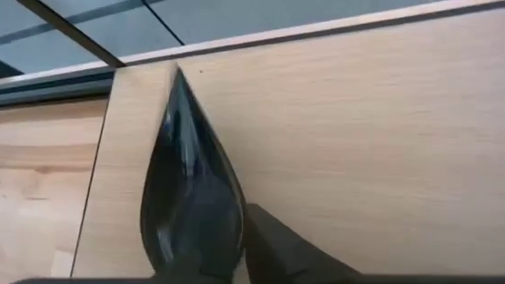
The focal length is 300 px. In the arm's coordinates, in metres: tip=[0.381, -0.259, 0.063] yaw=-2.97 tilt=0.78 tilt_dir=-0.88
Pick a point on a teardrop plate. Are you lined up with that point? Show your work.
Teardrop plate: pixel (191, 196)
Where the gripper would land if it went straight down: (261, 223)
Offset right in the image ≈ -0.026 m
Offset up in the image ≈ 0.011 m
Image right, in the arm's axes = (cos(yaw), sin(yaw)) = (cos(-2.97), sin(-2.97)) = (-0.985, -0.171)
Image up, in the arm's axes = (-sin(yaw), cos(yaw)) = (0.171, -0.985)
Move = offset right × image right + offset up × image up = -0.026 × (-0.985, -0.171) + 0.011 × (0.171, -0.985) = (0.027, -0.006) m
Goal = tip + move = (0.381, -0.259) + (0.027, -0.006) = (0.408, -0.265) m
Distance to move = √(0.027² + (-0.006)²) = 0.028 m
Lined up (within 0.02 m)? 0.028 ≥ 0.02, so no
